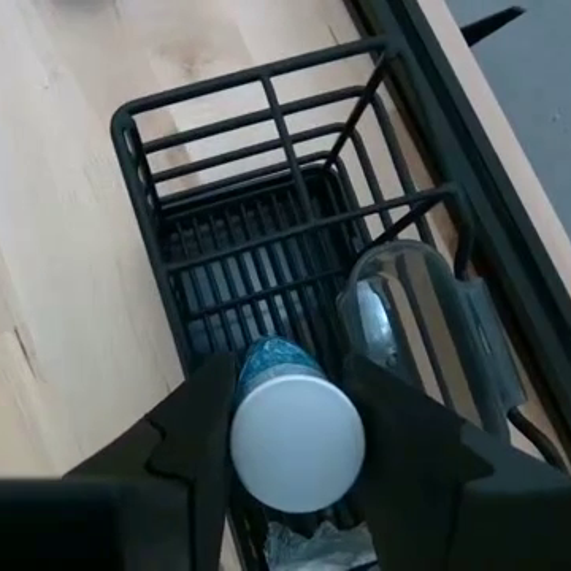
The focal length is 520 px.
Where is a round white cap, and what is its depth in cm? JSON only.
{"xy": [297, 443], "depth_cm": 7.9}
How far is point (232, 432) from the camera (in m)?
0.08
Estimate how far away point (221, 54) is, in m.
0.19
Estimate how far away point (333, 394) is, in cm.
8.0
